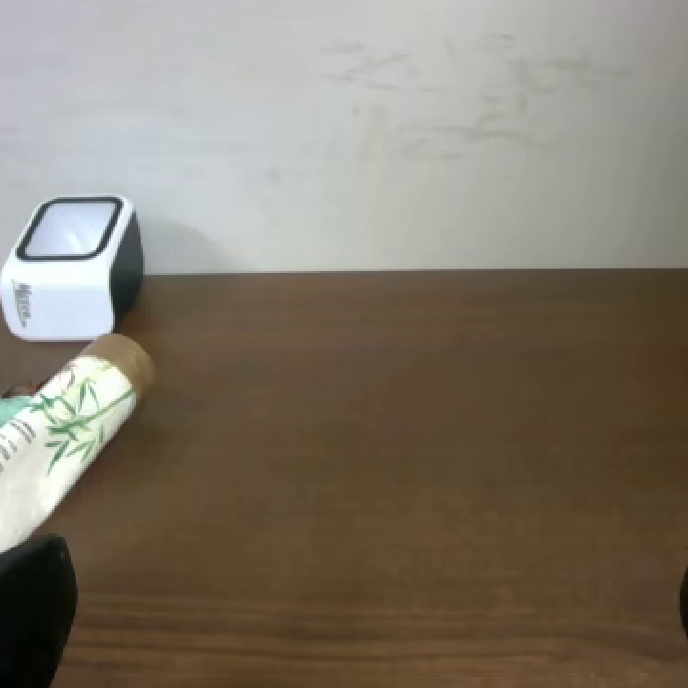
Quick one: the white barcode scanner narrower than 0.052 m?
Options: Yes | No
No

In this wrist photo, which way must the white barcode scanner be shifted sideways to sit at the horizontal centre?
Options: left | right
right

